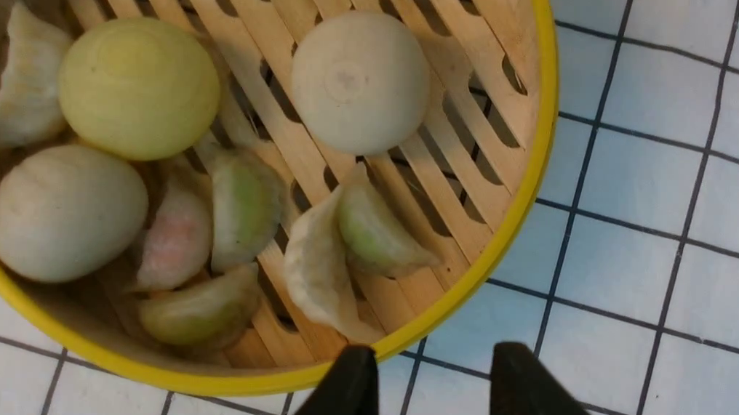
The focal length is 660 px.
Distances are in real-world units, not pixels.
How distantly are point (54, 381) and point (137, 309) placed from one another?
6.5 cm

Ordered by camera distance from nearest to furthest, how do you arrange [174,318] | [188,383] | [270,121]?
[188,383], [174,318], [270,121]

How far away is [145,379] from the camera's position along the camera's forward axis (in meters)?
0.223

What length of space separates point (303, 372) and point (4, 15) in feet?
0.604

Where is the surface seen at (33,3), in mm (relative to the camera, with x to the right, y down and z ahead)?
(-135, -82, 279)

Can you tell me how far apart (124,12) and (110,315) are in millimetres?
122

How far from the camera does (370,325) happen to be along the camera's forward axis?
0.254 m

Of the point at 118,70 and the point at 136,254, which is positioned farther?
the point at 136,254

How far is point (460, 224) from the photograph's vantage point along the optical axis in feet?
0.846

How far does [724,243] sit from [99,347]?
0.248 m

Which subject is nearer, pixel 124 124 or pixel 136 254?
pixel 124 124

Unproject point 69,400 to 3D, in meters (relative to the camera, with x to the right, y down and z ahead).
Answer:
(-0.126, 0.081, 0.287)

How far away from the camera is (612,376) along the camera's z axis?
273 millimetres

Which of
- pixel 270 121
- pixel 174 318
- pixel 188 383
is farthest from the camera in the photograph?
pixel 270 121

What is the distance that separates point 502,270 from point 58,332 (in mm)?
170

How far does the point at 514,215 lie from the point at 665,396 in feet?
0.390

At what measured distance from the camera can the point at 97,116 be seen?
23.5 cm

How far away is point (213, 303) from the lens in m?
0.247

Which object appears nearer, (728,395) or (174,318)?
(174,318)

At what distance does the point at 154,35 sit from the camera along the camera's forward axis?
241mm

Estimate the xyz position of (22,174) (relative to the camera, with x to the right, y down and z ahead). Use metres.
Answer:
(-0.114, -0.011, 0.228)

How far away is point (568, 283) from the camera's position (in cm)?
27.8

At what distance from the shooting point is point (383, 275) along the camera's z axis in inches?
10.06
